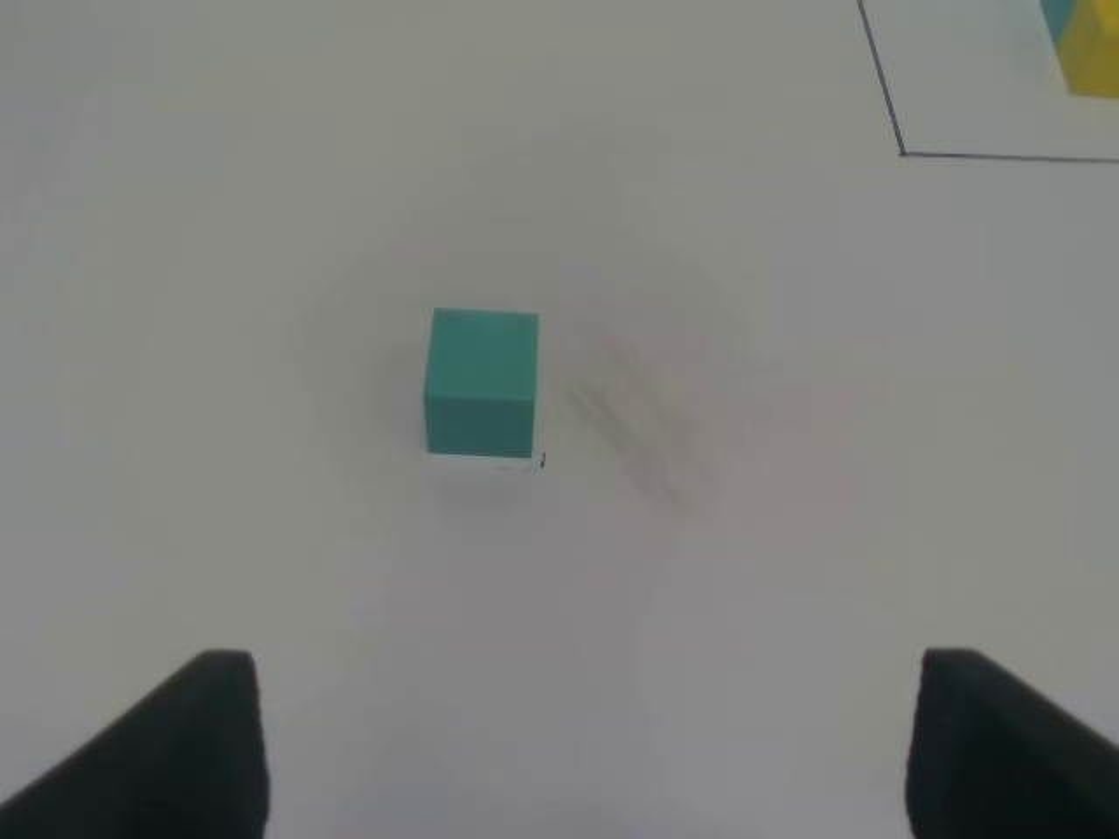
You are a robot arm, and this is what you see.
To grasp the teal cube near (479, 383), what opening width is needed?
4 centimetres.
I'd like the distance from the camera to the teal cube near (479, 383).
38 centimetres.
